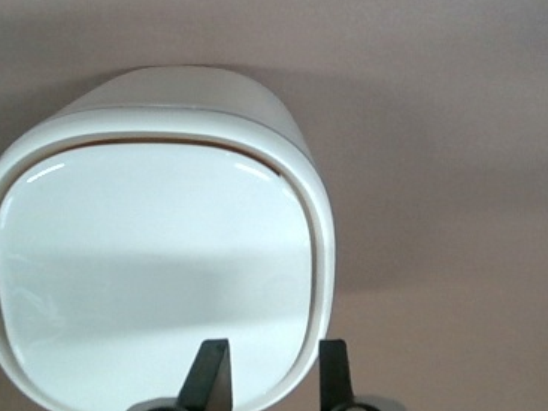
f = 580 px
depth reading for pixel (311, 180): 205 millimetres.
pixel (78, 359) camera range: 229 millimetres.
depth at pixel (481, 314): 386 millimetres.
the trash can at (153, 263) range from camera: 213 millimetres.
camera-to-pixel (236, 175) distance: 200 millimetres.
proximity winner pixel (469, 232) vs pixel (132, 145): Pixel (132, 145).
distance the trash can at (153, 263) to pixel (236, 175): 45 millimetres.
